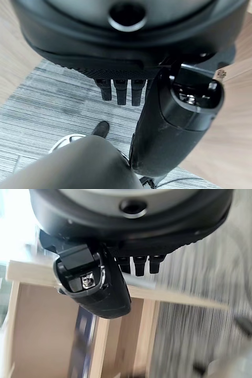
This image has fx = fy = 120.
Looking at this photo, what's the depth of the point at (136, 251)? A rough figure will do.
6 centimeters

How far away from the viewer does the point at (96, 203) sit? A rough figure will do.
4 centimeters

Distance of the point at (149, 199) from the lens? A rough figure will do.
4 centimeters

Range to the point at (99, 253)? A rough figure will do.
5 centimeters

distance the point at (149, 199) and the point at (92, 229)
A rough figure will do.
2 centimeters

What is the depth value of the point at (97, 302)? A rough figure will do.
6 centimeters

